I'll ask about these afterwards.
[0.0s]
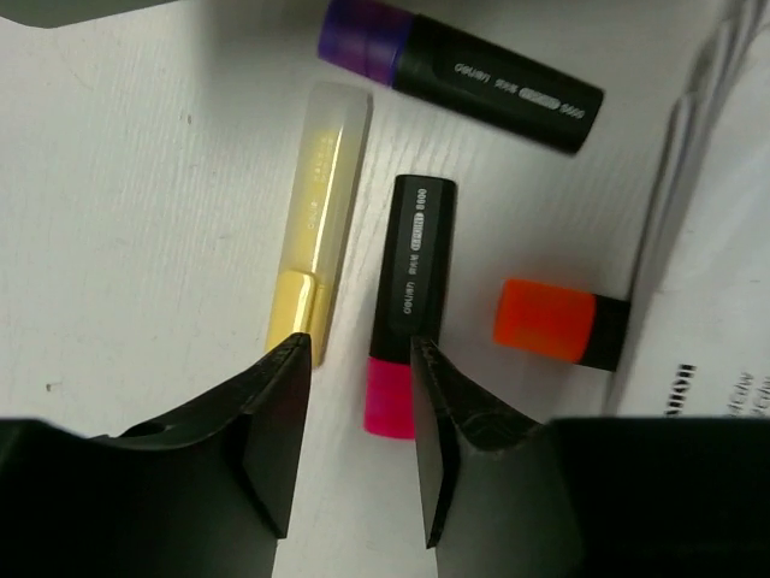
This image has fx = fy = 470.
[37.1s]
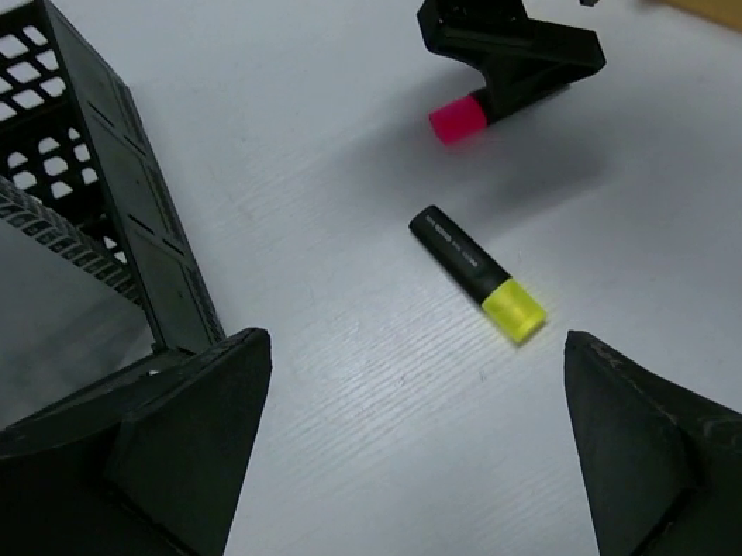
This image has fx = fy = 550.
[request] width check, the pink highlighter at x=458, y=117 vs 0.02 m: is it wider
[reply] yes
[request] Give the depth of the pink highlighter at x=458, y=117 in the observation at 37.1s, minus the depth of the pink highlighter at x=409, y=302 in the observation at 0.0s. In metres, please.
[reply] 0.195
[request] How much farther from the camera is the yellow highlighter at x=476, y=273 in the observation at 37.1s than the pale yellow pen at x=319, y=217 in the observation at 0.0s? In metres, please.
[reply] 0.158
